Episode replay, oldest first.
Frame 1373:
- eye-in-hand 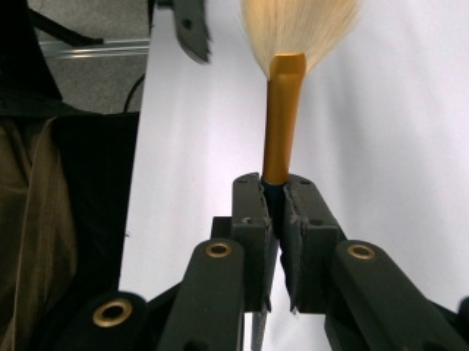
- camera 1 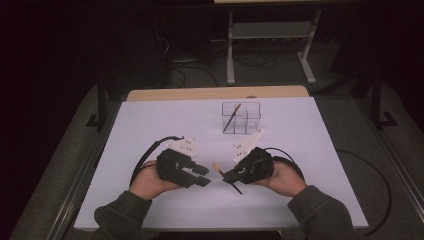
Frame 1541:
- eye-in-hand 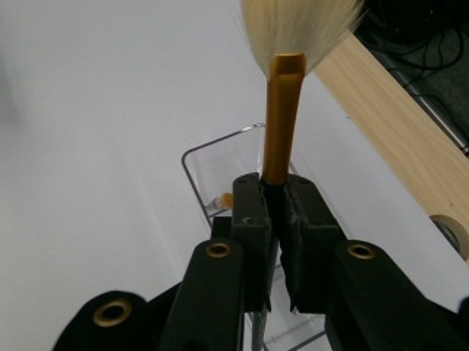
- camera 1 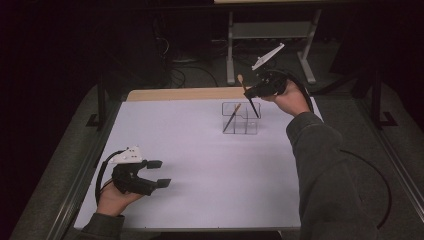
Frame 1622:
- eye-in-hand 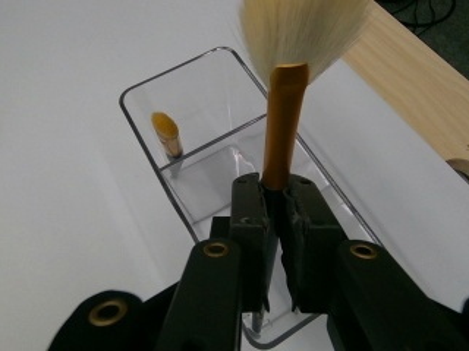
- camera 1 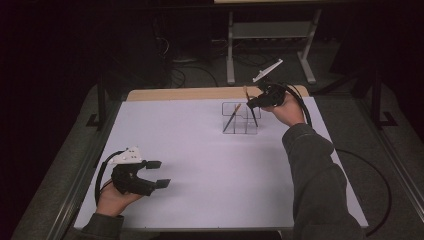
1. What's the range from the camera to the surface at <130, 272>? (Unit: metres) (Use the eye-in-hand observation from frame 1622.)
0.217
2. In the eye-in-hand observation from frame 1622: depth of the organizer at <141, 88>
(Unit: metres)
0.151
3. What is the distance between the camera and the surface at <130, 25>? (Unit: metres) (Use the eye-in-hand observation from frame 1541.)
0.395
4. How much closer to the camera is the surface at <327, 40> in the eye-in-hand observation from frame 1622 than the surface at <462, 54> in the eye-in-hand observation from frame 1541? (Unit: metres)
1.344
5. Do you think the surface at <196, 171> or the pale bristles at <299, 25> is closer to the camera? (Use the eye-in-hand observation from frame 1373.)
pale bristles at <299, 25>
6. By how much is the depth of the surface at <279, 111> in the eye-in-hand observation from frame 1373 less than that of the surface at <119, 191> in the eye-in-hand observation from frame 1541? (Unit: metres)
0.216
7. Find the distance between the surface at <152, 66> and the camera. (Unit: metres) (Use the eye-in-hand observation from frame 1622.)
0.289
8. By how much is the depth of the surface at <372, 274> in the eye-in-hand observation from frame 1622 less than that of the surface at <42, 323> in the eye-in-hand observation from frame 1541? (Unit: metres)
0.188
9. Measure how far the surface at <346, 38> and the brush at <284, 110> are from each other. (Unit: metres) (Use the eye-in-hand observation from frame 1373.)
0.239
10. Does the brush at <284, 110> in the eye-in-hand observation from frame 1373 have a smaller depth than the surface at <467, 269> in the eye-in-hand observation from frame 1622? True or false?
true
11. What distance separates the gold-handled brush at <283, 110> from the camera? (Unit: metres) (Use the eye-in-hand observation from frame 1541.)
0.083
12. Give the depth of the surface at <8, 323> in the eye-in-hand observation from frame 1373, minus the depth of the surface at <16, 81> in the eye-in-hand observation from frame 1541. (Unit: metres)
-0.100
